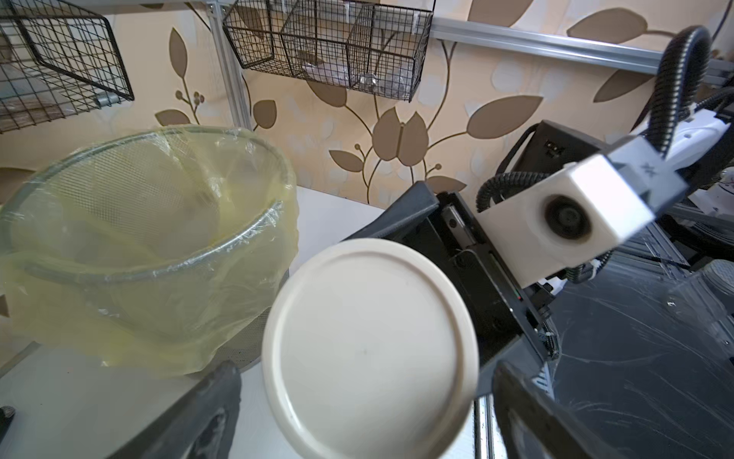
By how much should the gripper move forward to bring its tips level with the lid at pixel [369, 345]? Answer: 0.006m.
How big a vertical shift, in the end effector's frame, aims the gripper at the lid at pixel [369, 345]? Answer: Up 0.007m.
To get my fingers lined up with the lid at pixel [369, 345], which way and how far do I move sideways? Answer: Right 0.001m.
